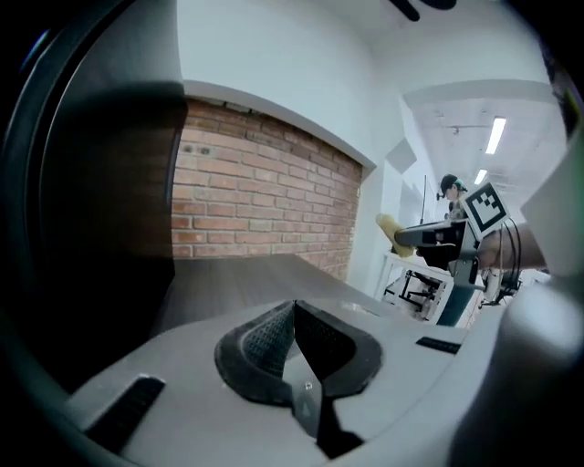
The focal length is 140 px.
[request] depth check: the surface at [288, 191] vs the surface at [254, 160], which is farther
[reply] The more distant is the surface at [288, 191].
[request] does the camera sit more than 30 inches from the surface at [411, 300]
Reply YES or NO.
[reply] YES
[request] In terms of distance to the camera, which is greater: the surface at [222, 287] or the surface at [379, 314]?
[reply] The surface at [222, 287] sits farther back.
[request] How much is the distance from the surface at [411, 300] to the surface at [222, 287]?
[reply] Somewhere around 94.6 inches.
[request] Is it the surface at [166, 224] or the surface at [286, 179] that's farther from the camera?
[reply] The farther one is the surface at [286, 179].
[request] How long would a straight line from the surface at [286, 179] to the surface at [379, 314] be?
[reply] Around 26.6 inches, point to point.
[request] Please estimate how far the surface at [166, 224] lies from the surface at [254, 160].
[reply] Close to 18.1 inches.
